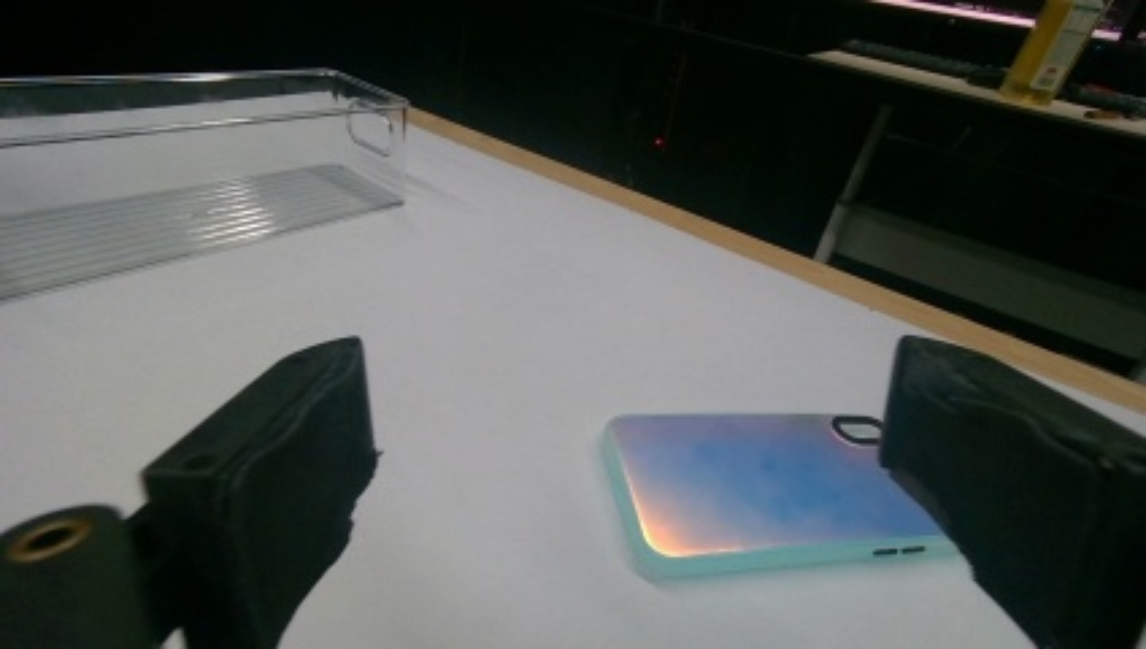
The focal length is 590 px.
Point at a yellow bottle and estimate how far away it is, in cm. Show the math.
Position in the image: (1055, 39)
Edges: (1028, 35), (1073, 59)
Span in the image = √((1073 − 1028)² + (59 − 35)²) = 51 px
Actual span ≈ 7.8 cm
Depth = focal length × actual span ÷ span in the image = 590 × 7.8 ÷ 51 = 90.2 cm
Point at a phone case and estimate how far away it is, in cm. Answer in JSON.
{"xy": [750, 493], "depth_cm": 23.0}
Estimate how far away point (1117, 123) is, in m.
0.908
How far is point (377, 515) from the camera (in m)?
0.207
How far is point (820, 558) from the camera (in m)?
0.216
